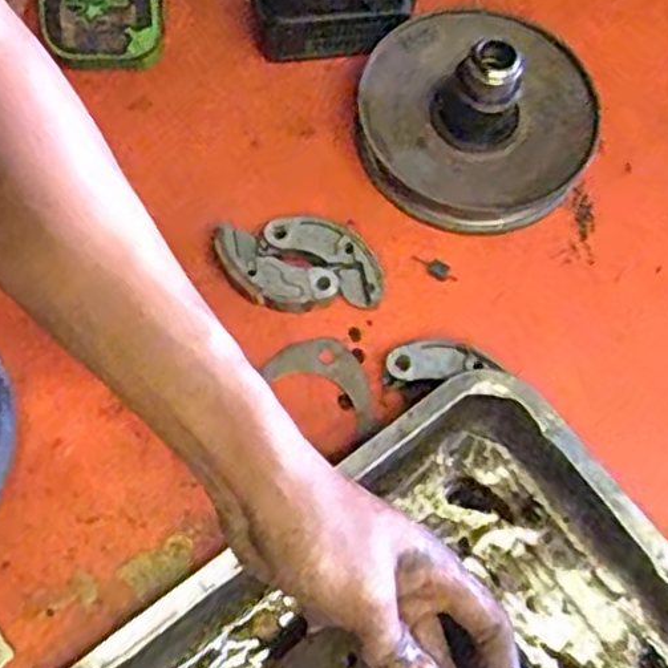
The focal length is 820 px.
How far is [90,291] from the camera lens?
1.186 feet

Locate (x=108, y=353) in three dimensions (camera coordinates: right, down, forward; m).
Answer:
(-0.102, 0.008, 0.372)

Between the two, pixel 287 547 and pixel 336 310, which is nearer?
pixel 287 547

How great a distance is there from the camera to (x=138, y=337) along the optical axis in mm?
365

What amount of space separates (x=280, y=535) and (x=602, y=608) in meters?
0.213

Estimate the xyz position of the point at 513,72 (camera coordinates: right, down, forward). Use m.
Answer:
(0.111, -0.161, 0.495)

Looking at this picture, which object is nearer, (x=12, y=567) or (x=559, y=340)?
(x=12, y=567)

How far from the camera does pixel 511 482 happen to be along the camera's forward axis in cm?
49.4

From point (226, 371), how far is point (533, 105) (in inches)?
12.20

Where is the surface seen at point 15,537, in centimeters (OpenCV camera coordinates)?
(-18.0, 11.3, 47.8)

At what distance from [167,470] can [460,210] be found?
0.247 m

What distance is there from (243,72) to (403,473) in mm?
311

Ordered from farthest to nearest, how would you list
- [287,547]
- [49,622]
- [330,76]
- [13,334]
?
[330,76]
[13,334]
[49,622]
[287,547]

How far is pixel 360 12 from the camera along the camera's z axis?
1.796ft

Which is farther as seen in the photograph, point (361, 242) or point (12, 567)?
point (361, 242)

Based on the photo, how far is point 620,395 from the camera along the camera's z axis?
20.60 inches

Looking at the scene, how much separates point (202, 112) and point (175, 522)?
0.932 ft

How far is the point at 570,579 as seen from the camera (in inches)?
18.82

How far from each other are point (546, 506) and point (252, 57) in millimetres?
371

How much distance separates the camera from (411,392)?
510 millimetres

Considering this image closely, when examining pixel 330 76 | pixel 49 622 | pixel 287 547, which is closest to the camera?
pixel 287 547

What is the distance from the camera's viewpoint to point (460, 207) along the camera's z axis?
546 mm

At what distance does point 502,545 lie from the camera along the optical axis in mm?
485
